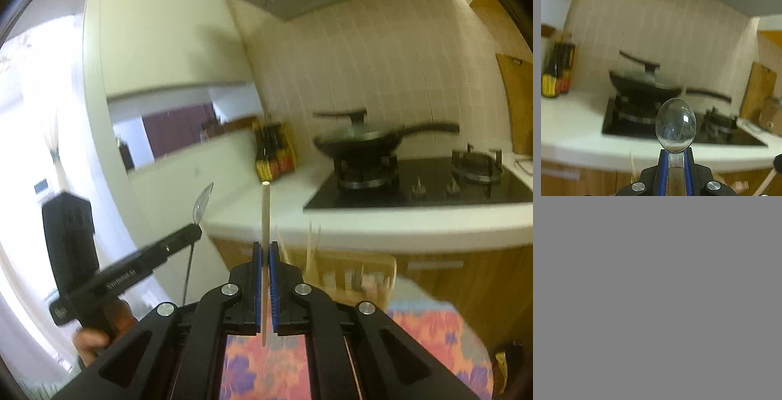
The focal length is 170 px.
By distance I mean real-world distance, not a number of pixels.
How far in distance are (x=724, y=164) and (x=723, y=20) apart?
2.993 feet

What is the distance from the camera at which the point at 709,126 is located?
75.7cm

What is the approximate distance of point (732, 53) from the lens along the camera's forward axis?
3.455 ft

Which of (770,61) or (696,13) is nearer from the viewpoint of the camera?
(696,13)

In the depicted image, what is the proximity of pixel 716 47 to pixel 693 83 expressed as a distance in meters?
0.288

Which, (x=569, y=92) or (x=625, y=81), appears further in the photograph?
(x=569, y=92)

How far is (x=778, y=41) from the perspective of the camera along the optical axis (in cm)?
103.2

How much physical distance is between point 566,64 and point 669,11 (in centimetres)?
63.4

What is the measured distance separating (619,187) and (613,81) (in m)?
0.368

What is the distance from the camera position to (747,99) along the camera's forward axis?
44.62 inches

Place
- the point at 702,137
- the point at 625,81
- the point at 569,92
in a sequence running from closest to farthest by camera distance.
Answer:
the point at 625,81 → the point at 702,137 → the point at 569,92

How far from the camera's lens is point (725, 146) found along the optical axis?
1.897 feet

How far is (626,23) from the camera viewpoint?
855 mm

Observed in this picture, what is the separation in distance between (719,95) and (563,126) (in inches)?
20.78

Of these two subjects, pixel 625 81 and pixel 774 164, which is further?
pixel 625 81

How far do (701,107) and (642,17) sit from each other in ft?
2.223

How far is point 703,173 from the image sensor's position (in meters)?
0.088

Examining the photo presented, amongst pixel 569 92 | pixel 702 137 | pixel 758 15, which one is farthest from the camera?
pixel 758 15

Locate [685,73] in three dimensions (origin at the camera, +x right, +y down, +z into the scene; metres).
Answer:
(0.147, -0.154, 1.012)

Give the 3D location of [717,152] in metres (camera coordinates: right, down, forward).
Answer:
(0.186, 0.180, 0.515)

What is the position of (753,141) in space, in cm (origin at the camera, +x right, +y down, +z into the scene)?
(43.9, 20.4, 69.0)

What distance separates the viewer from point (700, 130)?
0.678m

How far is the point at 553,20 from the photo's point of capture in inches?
28.10
